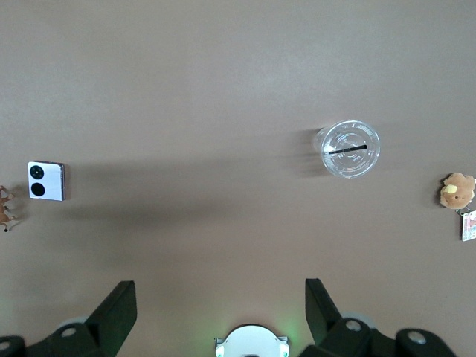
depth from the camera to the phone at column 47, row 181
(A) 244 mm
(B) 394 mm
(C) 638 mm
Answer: C
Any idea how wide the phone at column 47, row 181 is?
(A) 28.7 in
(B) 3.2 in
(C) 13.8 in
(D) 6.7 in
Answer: B
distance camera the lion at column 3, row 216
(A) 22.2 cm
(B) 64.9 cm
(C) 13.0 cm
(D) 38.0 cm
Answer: B
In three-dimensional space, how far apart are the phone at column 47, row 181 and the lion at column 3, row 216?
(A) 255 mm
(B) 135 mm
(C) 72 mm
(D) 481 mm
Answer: B
